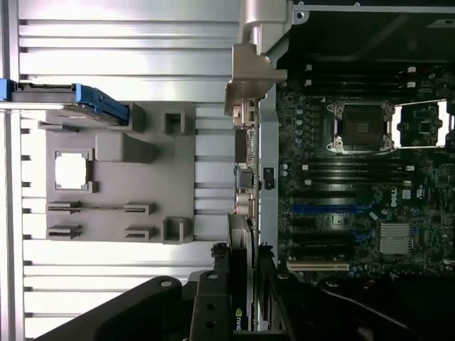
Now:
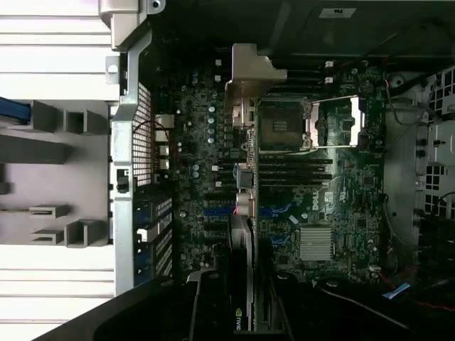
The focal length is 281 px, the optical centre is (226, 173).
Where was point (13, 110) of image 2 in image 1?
[118, 111]
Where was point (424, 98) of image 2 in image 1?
out of view
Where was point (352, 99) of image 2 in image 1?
[440, 103]
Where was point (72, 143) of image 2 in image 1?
[159, 143]
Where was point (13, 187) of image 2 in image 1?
[101, 186]
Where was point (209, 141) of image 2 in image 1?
[296, 141]
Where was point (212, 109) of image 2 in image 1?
[301, 111]
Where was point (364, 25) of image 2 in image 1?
out of view
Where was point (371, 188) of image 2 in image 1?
[446, 186]
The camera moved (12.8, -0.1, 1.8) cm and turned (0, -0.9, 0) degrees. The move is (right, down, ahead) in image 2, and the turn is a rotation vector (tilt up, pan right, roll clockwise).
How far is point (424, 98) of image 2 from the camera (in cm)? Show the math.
Match in image 1: out of view, so can't triangulate
Depth: about 38.9 cm
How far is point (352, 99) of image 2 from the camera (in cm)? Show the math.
Match in image 1: (440, 103)
Lens distortion: small
With the camera's turn undone = (440, 103) rotated by (0, 0.9, 0) degrees = (447, 102)
Disparity in x = 447 - 352 = 95 px
Pixels from centre = 447 - 226 = 221 px
Depth = (focal length * move right - pixels from centre * move ahead) / disparity = (281 * 12.8 - 221 * 1.8) / 95 = (3596.8 - 397.8) / 95 = 3199 / 95 = 33.7 cm
